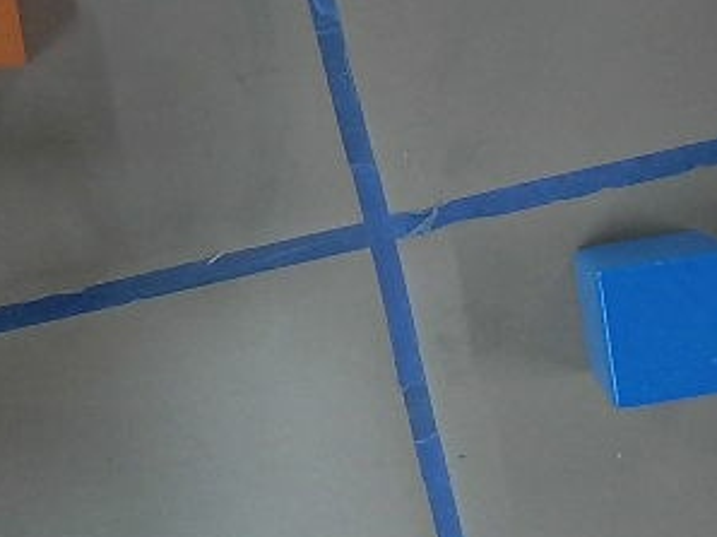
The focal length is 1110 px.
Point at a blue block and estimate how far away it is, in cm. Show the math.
Position in the image: (662, 299)
Endpoints: (653, 239), (678, 399)
Apparent size = sqrt((678 - 653)^2 + (399 - 239)^2) = 162 px
Physical size ≈ 5.8 cm
Depth = focal length * physical size / apparent size = 1110 * 5.8 / 162 = 39.7 cm
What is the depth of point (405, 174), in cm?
42.3
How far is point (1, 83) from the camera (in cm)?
42.1
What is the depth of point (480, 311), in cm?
43.1
